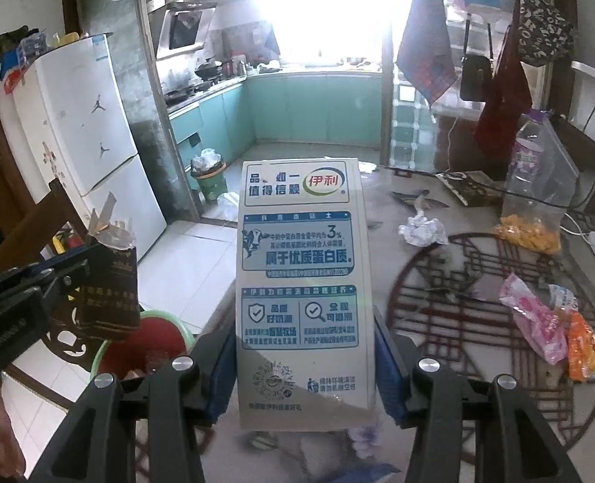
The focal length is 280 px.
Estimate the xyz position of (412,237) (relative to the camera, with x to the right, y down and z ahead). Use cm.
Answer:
(19.9, -0.7, 45.2)

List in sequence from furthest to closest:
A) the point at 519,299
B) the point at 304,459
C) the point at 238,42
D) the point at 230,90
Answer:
the point at 238,42
the point at 230,90
the point at 519,299
the point at 304,459

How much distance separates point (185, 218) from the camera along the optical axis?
6.368ft

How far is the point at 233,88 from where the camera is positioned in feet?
7.524

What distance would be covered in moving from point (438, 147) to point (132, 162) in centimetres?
170.0

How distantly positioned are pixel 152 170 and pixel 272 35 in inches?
81.90

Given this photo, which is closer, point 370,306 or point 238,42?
point 370,306

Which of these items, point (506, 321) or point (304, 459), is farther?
point (506, 321)

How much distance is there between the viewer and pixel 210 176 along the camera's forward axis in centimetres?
191.1

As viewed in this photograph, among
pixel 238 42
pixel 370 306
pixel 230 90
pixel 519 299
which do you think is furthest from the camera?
pixel 238 42

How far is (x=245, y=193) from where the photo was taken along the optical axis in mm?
112

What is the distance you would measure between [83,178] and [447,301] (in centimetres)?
166.1

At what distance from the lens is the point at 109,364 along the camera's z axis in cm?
43.8

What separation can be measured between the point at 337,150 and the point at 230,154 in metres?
1.031

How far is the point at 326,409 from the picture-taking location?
0.286ft

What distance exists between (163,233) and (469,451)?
6.724 feet

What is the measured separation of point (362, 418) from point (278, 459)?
0.233m

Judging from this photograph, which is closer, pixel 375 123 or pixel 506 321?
pixel 506 321

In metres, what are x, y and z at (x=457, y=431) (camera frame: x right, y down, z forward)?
(0.038, 0.046, 0.047)

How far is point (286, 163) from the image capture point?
115 mm

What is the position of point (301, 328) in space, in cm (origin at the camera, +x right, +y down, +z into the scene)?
(0.1, 3.1, 9.6)

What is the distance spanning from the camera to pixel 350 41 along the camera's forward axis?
2251 millimetres

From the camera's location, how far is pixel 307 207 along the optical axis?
10.9cm
